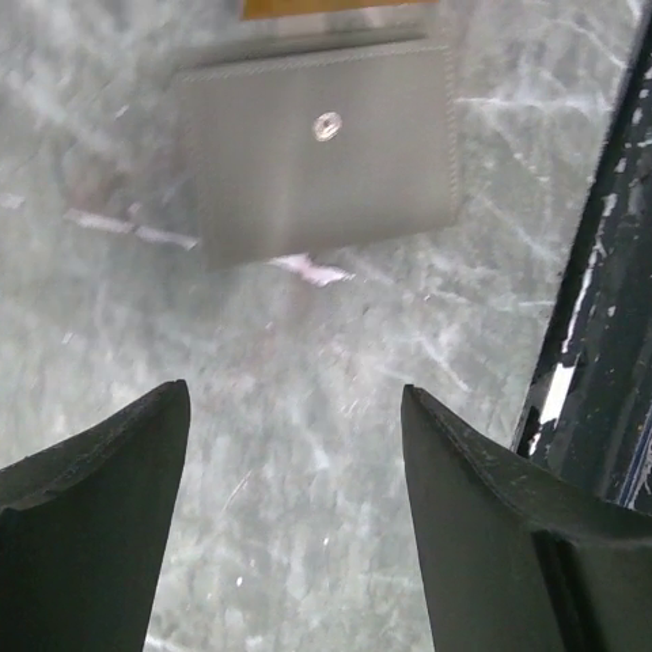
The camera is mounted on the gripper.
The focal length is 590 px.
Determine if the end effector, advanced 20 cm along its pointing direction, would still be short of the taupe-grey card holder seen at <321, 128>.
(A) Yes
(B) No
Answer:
B
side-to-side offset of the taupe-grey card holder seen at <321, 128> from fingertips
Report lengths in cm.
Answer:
right by 0.6 cm
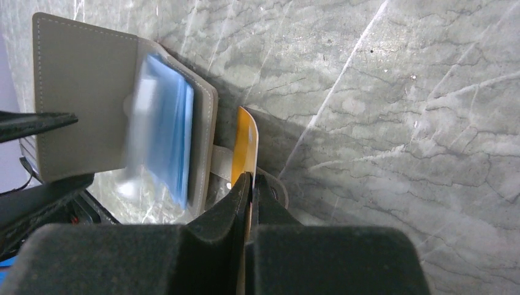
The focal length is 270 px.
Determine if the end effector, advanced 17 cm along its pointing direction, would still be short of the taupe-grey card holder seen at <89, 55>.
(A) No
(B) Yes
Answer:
A
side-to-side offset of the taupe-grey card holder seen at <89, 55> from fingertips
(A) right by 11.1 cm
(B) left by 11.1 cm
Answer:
B
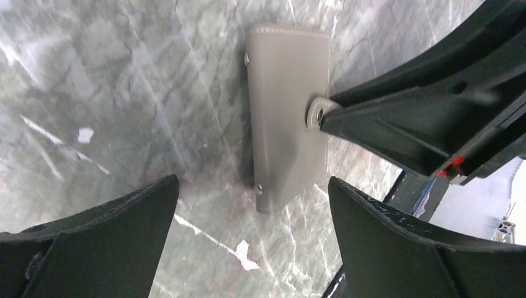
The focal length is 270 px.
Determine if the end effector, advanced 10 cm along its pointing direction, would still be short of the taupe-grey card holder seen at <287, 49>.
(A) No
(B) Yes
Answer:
A
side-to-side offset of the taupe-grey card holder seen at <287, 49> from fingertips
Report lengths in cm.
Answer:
right by 2.0 cm
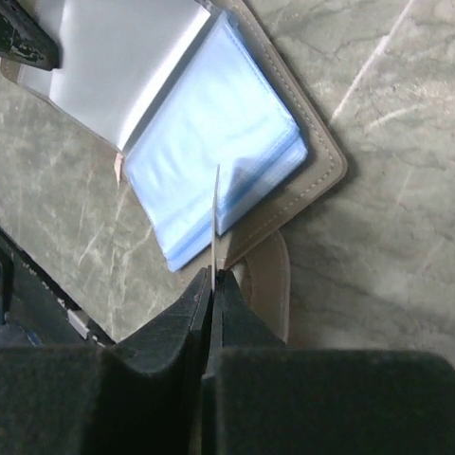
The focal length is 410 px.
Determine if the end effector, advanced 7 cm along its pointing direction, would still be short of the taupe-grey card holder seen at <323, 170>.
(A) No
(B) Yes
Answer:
A
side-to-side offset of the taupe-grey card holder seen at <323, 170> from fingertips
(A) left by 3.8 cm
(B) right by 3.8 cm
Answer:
B
